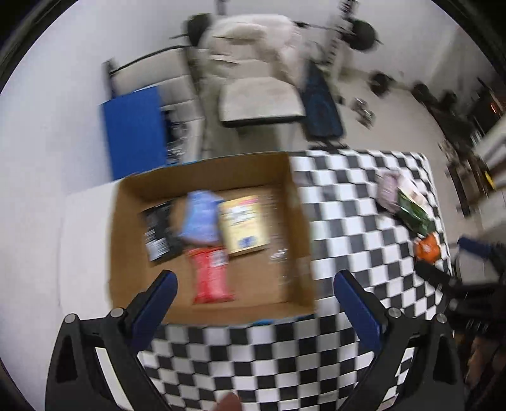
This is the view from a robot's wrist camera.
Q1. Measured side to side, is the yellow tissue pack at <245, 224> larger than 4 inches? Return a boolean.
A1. False

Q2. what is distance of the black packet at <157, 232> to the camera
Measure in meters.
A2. 0.360 meters

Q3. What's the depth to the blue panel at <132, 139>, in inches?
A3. 26.9 inches

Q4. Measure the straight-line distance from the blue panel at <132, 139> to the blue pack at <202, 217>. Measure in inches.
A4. 25.3 inches

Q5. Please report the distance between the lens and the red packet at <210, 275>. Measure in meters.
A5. 0.322 meters

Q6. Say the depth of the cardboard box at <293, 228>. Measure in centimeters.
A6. 33.5 centimeters

